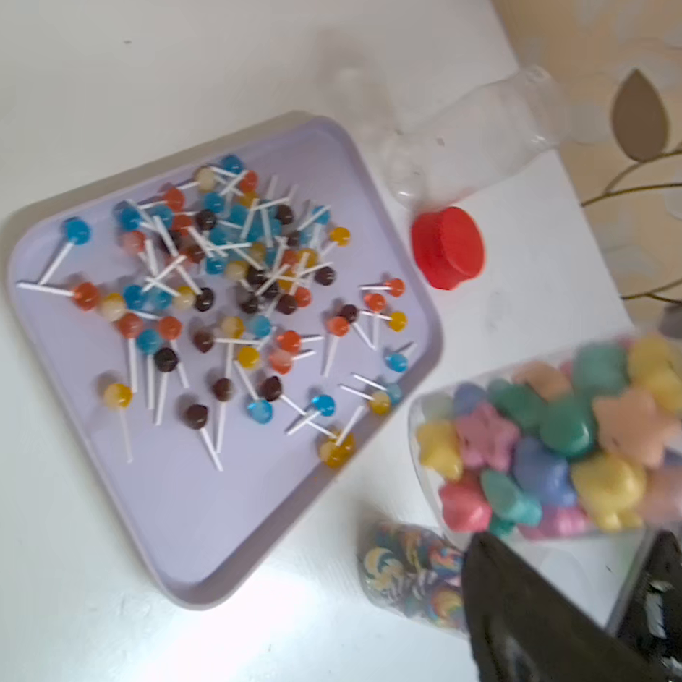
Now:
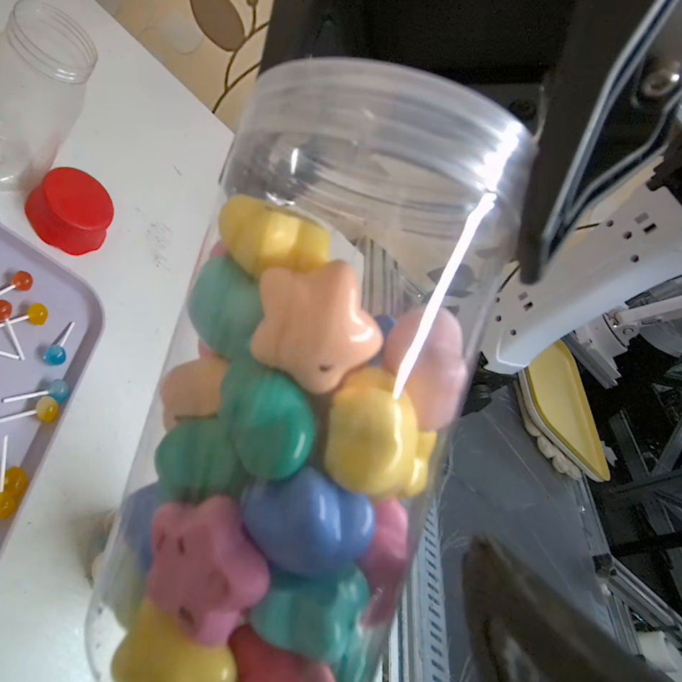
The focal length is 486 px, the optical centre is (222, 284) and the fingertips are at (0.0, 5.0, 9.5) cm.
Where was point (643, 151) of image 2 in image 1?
out of view
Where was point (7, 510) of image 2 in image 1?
[334, 463]
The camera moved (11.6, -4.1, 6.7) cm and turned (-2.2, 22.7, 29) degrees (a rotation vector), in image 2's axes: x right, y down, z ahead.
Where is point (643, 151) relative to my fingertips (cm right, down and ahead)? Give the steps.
Match in image 1: out of view, so can't triangulate
Depth ≈ 13.2 cm
Right of the camera ≈ 11.5 cm
Down from the camera ≈ -3.4 cm
Offset = (right, down, depth) - fingertips = (11.5, -3.4, 13.2) - (0.0, 5.0, 9.5) = (11.5, -8.4, 3.7) cm
Between the fingers? no
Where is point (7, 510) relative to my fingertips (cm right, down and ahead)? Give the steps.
Match in image 1: (334, 463)
Lens distortion: small
Without the rotation = (334, 463) rotated by (2.2, -22.7, -29) degrees = (211, 410)
Parallax in x = 211 - 7 = 204 px
Pixels from centre = 211 - 222 = -11 px
Depth = (focal length * move right - pixels from centre * move ahead) / parallax = (486 * 11.6 - (-11) * 6.7) / 204 = (5637.6 - (-73.7)) / 204 = 5711.3 / 204 = 28.0 cm
Right of the camera ≈ -12.4 cm
Down from the camera ≈ 12.3 cm
Offset = (right, down, depth) - fingertips = (-12.4, 12.3, 28.0) - (0.0, 5.0, 9.5) = (-12.4, 7.3, 18.5) cm
Between the fingers? no
